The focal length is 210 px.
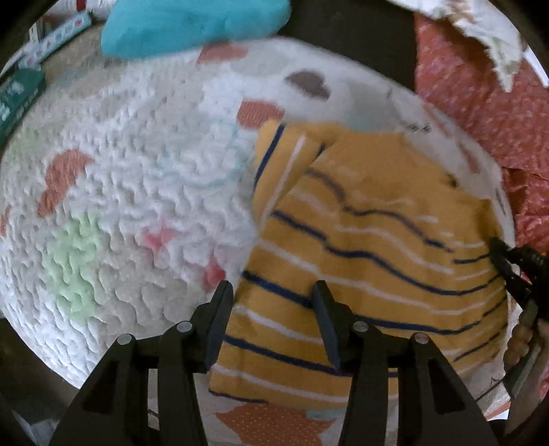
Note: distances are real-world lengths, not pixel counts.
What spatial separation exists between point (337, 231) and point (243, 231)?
73mm

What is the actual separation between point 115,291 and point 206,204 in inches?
4.20

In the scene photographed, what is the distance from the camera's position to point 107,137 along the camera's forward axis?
0.174 m

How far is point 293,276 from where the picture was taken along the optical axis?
12.1 centimetres

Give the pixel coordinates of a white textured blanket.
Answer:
(130, 178)

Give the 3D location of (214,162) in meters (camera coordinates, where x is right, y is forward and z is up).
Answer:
(-0.055, 0.189, 0.065)

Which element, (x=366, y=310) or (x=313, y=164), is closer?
(x=366, y=310)

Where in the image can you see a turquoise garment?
(192, 24)

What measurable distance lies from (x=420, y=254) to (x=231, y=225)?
0.516 feet

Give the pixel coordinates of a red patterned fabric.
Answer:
(487, 102)

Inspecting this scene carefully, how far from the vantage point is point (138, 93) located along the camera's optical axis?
20.3 cm

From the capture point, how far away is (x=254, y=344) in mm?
107

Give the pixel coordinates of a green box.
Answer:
(17, 100)

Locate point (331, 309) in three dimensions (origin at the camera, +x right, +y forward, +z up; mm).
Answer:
(27, 90, -36)

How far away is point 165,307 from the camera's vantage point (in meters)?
0.134

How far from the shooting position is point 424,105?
32.8cm

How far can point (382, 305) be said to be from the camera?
121 mm

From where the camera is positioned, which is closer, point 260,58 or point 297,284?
point 297,284

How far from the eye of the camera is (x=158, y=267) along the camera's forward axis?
14.4cm

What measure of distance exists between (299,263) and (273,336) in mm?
45

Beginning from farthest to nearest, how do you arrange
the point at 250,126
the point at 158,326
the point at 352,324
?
the point at 250,126 → the point at 158,326 → the point at 352,324
